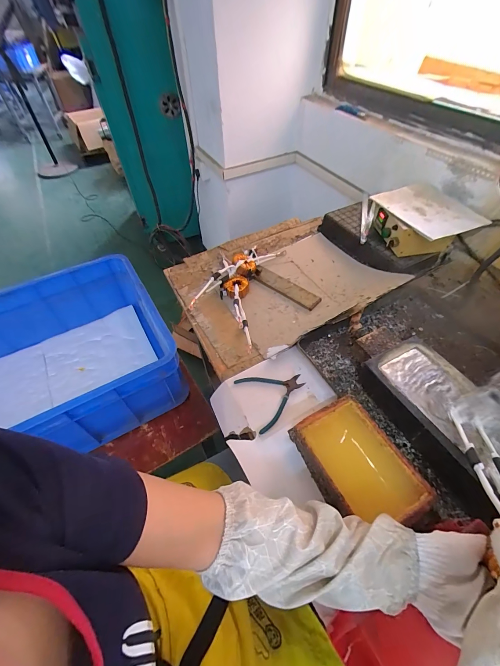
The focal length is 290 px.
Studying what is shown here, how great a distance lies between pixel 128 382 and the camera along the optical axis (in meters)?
0.574

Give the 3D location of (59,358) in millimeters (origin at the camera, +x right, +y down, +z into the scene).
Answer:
(-537, 73, 820)

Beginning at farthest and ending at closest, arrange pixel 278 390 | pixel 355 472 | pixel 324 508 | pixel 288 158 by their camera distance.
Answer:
1. pixel 288 158
2. pixel 278 390
3. pixel 355 472
4. pixel 324 508

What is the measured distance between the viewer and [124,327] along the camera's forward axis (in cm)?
89.0

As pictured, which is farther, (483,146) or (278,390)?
(483,146)

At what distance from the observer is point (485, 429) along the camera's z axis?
0.478m

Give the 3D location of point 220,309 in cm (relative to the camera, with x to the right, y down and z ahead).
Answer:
(-8.3, -6.7, 82.5)

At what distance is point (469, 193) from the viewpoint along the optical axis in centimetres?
81.5

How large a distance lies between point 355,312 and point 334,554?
0.509 m

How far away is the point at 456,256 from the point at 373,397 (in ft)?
1.939

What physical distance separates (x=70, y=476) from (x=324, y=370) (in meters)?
0.521

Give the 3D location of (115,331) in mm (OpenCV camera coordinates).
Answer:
(-409, -5, 884)

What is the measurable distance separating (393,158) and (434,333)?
68.2cm

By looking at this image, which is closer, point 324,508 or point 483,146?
point 324,508

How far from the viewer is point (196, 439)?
68.4 centimetres

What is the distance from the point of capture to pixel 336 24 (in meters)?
1.054

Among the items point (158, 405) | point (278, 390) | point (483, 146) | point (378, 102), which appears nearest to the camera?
point (278, 390)

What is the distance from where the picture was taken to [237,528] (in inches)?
11.70

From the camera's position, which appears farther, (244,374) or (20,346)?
(20,346)

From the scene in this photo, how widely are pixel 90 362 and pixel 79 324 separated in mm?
145

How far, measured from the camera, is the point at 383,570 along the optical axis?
11.88 inches

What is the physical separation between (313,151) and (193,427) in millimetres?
1252

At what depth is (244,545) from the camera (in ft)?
0.951
